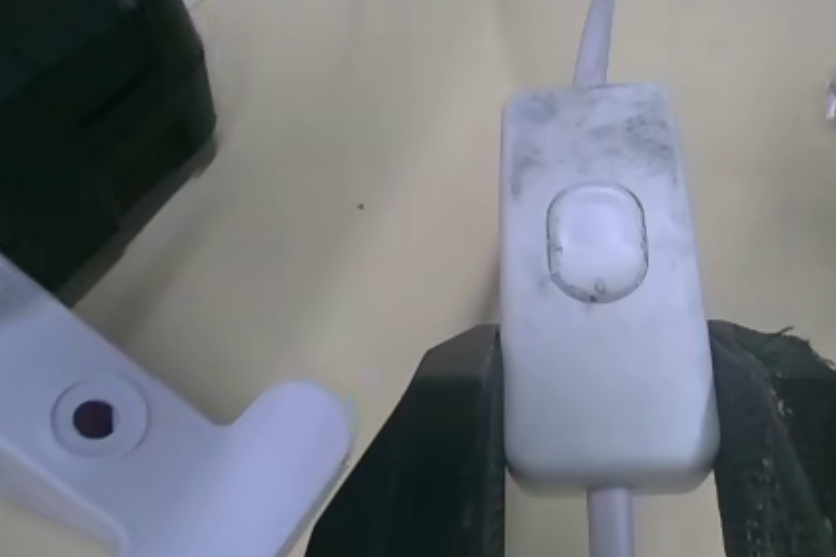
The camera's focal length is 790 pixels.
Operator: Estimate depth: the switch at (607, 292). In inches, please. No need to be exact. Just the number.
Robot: 4
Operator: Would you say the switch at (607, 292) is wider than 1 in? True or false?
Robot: false
